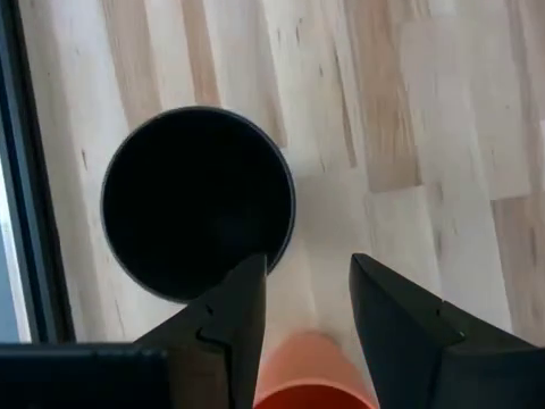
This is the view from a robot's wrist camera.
From the lens, the spot at pixel (457, 114) is about 25.8 cm away.
As the crow flies, the spot at pixel (457, 114) to the spot at pixel (521, 220) is 8.9 cm.
From where the picture was taken, the spot at pixel (231, 84) is about 27.2 cm away.
The spot at pixel (41, 180) sits 27.9 cm from the camera.
From the viewpoint of this photo, the spot at pixel (521, 220) is 25.5 cm away.
